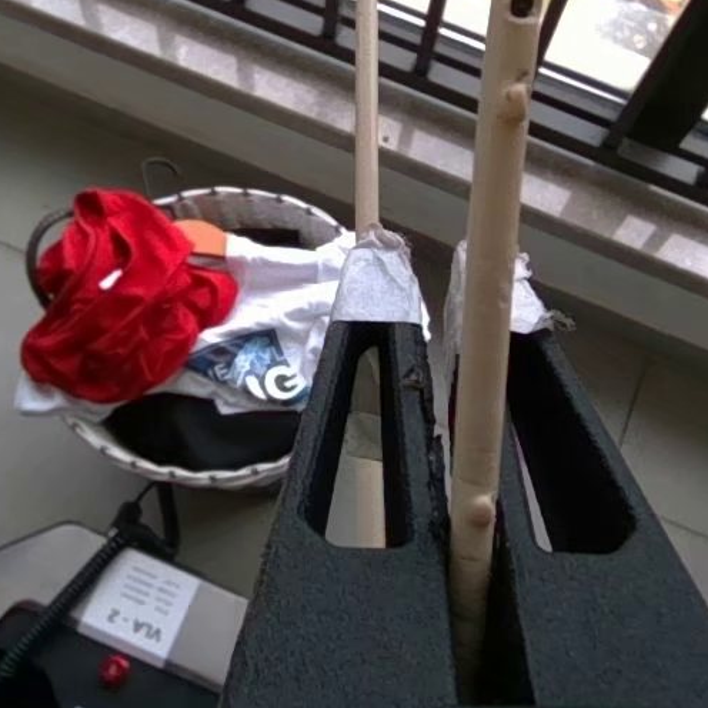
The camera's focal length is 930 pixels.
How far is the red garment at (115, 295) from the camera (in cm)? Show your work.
Actual size ≈ 21.4 cm
Endpoints: (39, 382), (175, 228)
Size in pixels = √((175 - 39)² + (382 - 228)²) = 205 px
Distance from the camera = focal length · actual size / size in pixels = 930 · 21.4 / 205 = 97.1 cm
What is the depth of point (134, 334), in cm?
94.3
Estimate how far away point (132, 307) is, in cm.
93.7
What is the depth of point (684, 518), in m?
1.317
